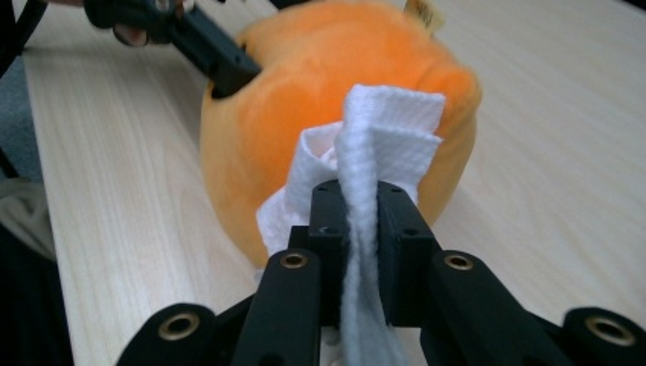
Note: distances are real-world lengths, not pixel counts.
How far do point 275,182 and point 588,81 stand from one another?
1.054 ft

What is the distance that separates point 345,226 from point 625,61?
1.282 ft

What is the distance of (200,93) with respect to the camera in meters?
0.246

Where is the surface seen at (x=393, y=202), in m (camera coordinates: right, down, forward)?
(0.019, 0.005, 0.087)

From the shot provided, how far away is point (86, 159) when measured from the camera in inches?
7.99

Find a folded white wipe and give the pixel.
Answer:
(374, 153)

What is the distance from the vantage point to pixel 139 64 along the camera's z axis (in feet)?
0.856

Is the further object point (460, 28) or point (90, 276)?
point (460, 28)

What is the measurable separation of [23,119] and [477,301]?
1454 mm

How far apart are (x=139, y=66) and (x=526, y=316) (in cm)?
29.6

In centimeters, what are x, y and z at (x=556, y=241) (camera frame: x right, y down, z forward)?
(13.5, 3.4, 19.0)

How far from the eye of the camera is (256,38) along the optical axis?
0.494 feet

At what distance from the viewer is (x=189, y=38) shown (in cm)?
14.0

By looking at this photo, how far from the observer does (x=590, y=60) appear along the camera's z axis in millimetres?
312

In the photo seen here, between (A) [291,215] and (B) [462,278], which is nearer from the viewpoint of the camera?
(B) [462,278]

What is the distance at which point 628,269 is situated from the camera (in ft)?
0.600

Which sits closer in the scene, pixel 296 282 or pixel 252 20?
pixel 296 282

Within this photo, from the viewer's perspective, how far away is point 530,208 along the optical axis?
203 millimetres
